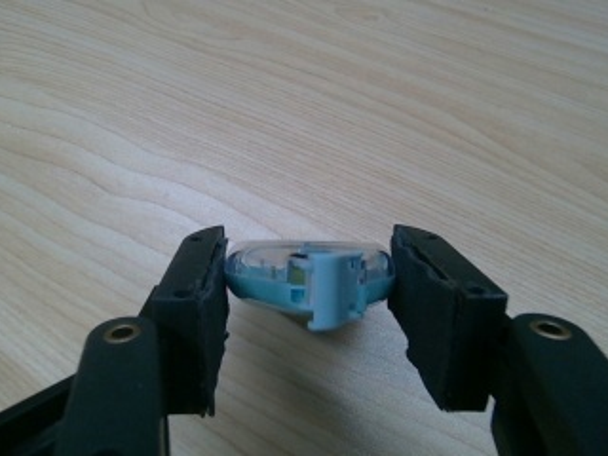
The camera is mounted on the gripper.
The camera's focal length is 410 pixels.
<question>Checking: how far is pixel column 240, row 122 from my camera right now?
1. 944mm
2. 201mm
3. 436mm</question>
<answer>2</answer>
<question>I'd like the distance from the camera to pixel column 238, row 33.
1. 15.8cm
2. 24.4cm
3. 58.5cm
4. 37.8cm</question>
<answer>2</answer>
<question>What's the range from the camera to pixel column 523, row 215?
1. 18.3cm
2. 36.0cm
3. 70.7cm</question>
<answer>1</answer>
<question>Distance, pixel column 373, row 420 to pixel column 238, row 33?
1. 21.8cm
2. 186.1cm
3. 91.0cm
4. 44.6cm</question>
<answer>1</answer>
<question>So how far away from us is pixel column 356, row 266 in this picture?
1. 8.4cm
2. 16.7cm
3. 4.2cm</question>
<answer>1</answer>
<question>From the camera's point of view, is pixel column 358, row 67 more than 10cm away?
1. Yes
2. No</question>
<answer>1</answer>
